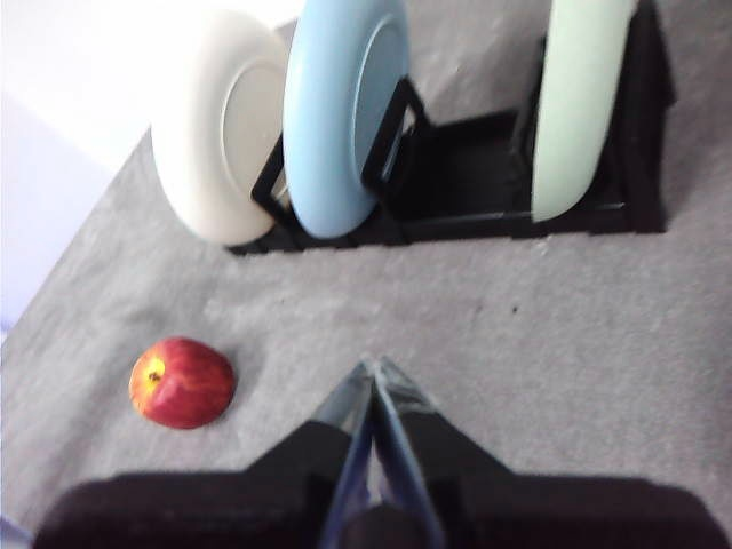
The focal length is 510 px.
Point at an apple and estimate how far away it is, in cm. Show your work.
Location: (182, 382)
Edges: (132, 367), (231, 400)
Span in the image = sqrt((231 - 132)^2 + (400 - 367)^2) = 104 px
Physical span: about 8.1 cm
Depth = focal length * physical span / span in the image = 510 * 8.1 / 104 = 39.7 cm
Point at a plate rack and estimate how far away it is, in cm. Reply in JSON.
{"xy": [480, 172], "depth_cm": 40.7}
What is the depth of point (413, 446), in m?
0.087
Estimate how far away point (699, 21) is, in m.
0.372
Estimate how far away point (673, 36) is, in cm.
37.8
